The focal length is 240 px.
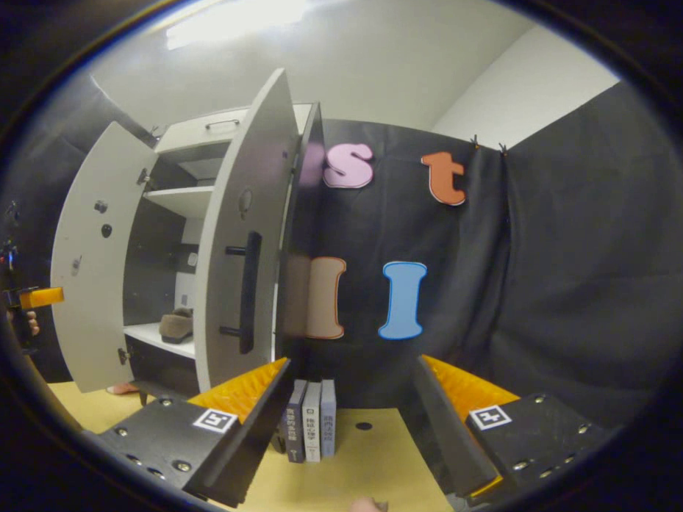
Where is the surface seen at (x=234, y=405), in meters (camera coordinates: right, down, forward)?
(-0.050, 0.076, 0.078)

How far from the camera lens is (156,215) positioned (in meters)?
0.591

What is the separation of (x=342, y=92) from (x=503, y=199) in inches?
61.87

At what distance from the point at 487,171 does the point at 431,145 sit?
283 mm

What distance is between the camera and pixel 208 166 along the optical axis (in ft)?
2.126

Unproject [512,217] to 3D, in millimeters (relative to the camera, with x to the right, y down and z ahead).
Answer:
(703, -188, 776)

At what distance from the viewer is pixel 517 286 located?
2.272 feet

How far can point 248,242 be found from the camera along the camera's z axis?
0.978ft

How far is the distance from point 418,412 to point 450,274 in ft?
2.198

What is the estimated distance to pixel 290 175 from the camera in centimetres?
48.2

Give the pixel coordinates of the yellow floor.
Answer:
(366, 463)

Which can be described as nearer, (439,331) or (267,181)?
(267,181)

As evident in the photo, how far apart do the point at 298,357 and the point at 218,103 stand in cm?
216.6

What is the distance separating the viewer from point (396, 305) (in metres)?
0.787

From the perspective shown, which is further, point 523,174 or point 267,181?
point 523,174

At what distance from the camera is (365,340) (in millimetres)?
777

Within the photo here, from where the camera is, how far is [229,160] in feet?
0.751

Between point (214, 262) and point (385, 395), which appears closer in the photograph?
point (214, 262)
